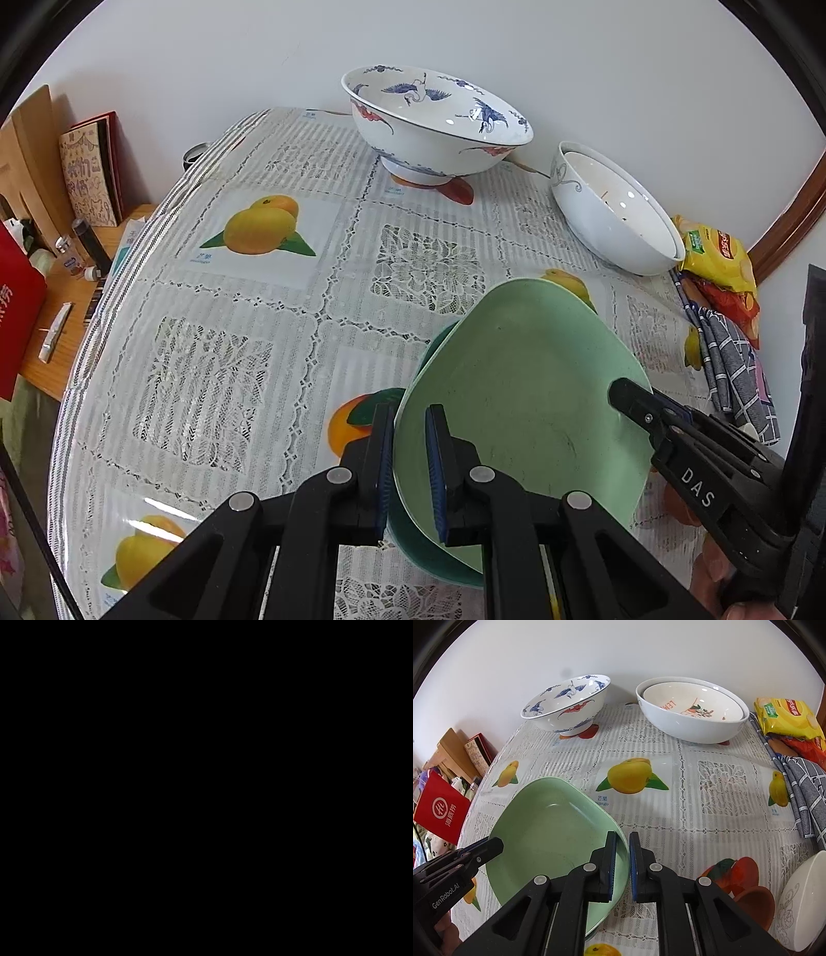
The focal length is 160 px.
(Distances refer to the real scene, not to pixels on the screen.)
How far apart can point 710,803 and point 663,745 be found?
115mm

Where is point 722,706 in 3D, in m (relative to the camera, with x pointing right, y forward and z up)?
(0.192, 0.224, 0.173)

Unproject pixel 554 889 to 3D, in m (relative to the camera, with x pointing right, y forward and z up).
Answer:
(-0.033, 0.062, -0.044)

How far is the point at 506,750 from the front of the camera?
0.307m

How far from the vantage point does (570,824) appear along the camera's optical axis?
0.147m

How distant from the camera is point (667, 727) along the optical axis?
19.9 centimetres

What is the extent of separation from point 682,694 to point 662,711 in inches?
6.08

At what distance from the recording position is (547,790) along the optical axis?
150mm

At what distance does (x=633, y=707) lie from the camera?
310 millimetres

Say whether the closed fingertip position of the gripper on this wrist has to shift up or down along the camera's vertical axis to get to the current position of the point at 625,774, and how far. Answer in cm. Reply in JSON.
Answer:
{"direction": "up", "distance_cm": 6.4}

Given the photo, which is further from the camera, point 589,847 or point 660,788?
point 660,788

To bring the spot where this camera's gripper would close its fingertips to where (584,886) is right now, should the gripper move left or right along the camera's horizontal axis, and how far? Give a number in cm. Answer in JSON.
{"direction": "left", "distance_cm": 1.9}

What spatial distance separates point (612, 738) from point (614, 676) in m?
0.179

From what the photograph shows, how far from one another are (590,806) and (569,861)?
0.185ft

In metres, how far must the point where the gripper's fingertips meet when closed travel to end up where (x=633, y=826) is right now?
0.044

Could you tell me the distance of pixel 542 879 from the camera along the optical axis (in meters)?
0.062

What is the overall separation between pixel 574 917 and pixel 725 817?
182 millimetres

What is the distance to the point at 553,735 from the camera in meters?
0.296

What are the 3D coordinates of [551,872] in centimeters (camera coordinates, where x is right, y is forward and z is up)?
(-7.0, 13.2, -7.4)

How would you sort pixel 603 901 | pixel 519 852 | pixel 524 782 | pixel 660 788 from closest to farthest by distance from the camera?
pixel 603 901 < pixel 519 852 < pixel 660 788 < pixel 524 782

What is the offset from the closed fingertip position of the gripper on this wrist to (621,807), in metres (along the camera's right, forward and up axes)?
(-0.003, 0.057, 0.023)

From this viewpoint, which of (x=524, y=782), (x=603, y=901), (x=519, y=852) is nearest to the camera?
(x=603, y=901)

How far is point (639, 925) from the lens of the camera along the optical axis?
11.6 centimetres

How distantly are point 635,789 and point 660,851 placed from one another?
0.080 meters

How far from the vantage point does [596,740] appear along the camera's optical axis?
26.0 centimetres

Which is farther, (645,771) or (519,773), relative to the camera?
(519,773)

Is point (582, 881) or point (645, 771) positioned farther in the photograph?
point (645, 771)
